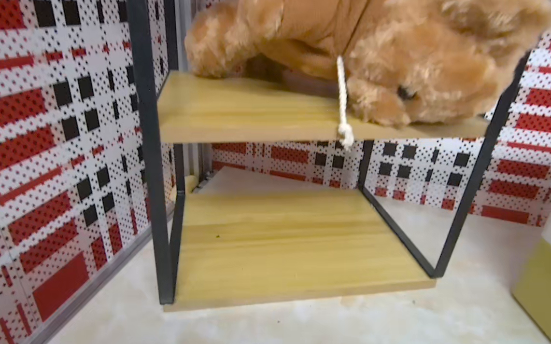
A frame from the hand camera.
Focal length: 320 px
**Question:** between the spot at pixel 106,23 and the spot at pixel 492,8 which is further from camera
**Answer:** the spot at pixel 106,23

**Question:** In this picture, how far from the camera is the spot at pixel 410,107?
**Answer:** approximately 24.9 cm

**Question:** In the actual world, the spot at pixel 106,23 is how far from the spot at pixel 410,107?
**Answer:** approximately 33.7 cm

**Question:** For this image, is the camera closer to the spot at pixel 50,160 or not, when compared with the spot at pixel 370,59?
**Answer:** no

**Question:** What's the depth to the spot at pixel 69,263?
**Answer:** approximately 36.9 cm

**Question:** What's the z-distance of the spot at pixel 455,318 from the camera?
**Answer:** approximately 32.5 cm

